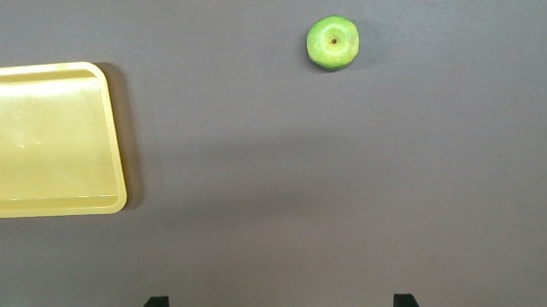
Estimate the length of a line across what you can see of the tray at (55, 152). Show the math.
Physical span ≈ 26.3 cm
Opposite edges: (53, 64), (59, 214)
Span in pixels = √((59 − 53)² + (214 − 64)²) = 150 px
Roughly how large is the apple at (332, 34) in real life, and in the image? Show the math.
Physical span ≈ 7.5 cm
Opposite edges: (332, 16), (332, 69)
Span in pixels = 69 − 16 = 53 px
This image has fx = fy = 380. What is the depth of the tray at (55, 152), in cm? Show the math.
Depth = focal length × physical span ÷ span in pixels = 380 × 26.3 ÷ 150 = 66.6 cm
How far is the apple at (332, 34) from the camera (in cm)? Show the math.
Depth = focal length × physical span ÷ span in pixels = 380 × 7.5 ÷ 53 = 53.8 cm
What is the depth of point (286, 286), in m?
0.713
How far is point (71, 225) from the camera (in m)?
0.719
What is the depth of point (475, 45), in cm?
58.9
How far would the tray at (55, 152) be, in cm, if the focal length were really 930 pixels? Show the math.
Depth = focal length × physical span ÷ span in pixels = 930 × 26.3 ÷ 150 = 163.1 cm
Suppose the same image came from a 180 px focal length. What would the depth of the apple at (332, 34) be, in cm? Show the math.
Depth = focal length × physical span ÷ span in pixels = 180 × 7.5 ÷ 53 = 25.5 cm
